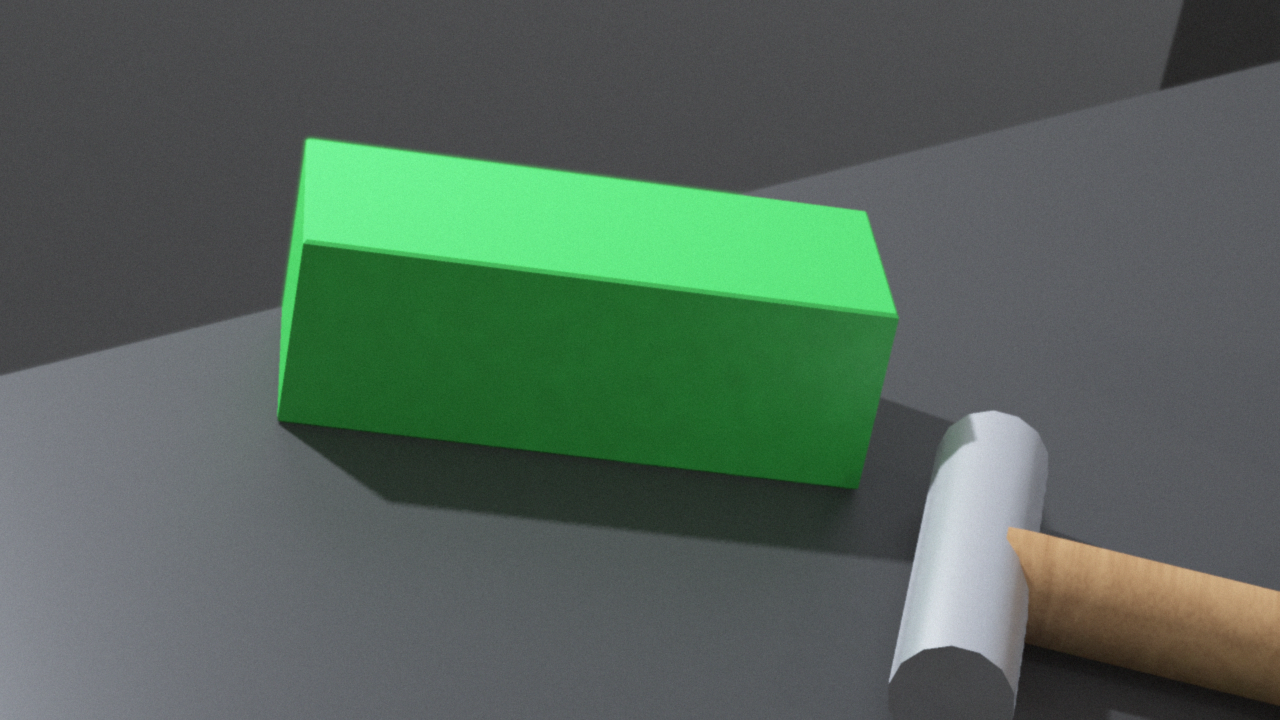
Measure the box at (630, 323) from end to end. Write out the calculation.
Physical size ≈ 14.3 cm
Endpoints: (286, 279), (888, 357)
Size in the image = sqrt((888 - 286)^2 + (357 - 279)^2) = 607 px
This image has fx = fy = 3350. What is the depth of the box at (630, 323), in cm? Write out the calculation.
Distance from the camera = focal length * physical size / size in the image = 3350 * 14.3 / 607 = 78.9 cm
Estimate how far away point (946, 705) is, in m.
0.704
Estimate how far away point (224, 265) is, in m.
2.445
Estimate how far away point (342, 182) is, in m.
0.791
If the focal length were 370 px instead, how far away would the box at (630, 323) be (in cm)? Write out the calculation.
Distance from the camera = focal length * physical size / size in the image = 370 * 14.3 / 607 = 8.7 cm
